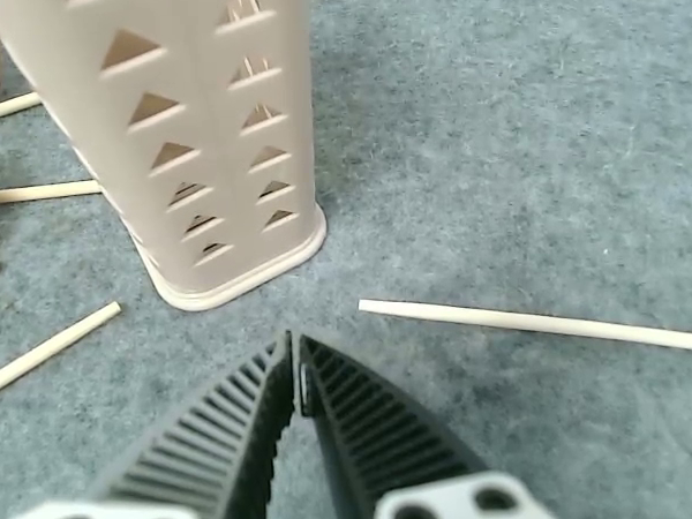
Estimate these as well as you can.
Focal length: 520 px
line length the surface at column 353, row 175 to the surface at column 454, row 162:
4.1 centimetres.
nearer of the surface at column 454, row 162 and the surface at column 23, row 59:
The surface at column 23, row 59.
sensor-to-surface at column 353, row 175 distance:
20.9 centimetres.
